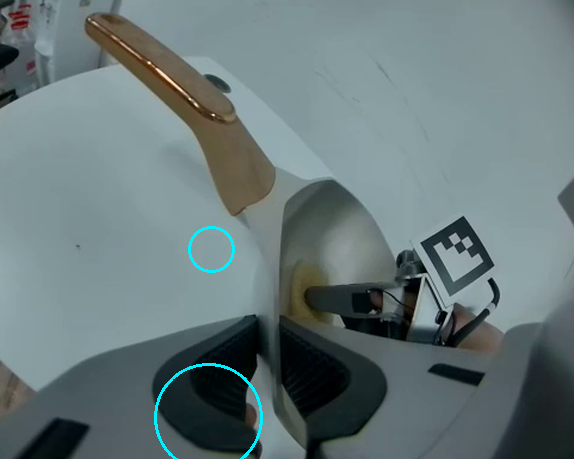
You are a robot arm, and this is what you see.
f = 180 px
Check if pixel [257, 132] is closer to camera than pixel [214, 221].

nope

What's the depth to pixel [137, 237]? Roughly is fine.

12 centimetres

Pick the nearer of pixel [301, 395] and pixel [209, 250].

pixel [301, 395]

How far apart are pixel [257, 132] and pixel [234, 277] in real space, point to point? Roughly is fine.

28 centimetres

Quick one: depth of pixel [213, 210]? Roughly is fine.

19 centimetres

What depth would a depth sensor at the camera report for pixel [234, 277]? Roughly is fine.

18 centimetres

